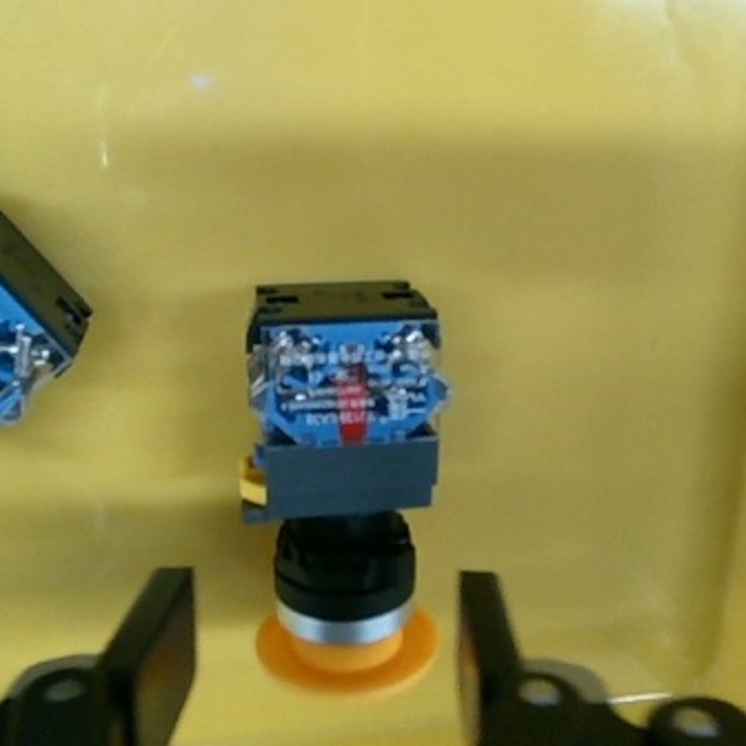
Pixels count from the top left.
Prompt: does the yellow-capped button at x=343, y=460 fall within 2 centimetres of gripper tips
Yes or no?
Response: no

